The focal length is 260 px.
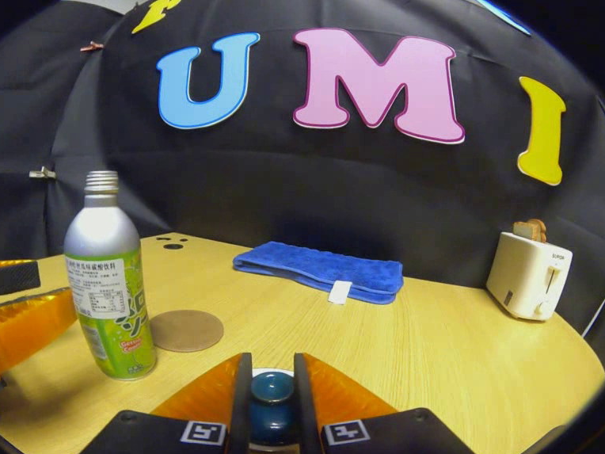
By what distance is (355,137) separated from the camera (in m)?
0.517

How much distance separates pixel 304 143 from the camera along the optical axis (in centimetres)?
55.6

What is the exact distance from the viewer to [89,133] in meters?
0.575

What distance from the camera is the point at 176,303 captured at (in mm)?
331

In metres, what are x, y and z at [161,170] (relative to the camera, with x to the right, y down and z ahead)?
(-0.430, -0.210, 0.688)

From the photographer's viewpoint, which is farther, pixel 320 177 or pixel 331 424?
pixel 320 177

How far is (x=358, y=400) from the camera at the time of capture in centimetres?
8.1

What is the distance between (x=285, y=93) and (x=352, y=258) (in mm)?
476

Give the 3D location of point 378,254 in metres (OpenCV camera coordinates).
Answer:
(0.188, 0.074, 0.598)

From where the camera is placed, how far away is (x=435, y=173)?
0.490 metres

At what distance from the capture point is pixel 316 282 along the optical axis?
0.481 m

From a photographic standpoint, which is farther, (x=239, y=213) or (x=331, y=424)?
(x=239, y=213)

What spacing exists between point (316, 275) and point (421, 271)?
279 mm

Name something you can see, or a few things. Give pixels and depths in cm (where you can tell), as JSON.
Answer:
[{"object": "round wooden table", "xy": [444, 352], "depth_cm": 25.7}, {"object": "folded blue towel", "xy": [321, 268], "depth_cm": 53.4}, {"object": "white toaster", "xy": [528, 274]}, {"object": "black cloth wall", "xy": [317, 185], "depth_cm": 58.4}]

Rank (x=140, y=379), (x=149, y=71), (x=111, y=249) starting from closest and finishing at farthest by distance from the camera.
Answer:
1. (x=111, y=249)
2. (x=140, y=379)
3. (x=149, y=71)

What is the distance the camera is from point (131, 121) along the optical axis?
25.04 inches

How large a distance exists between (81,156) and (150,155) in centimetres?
25.6

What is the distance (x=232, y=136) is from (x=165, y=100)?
0.272 m
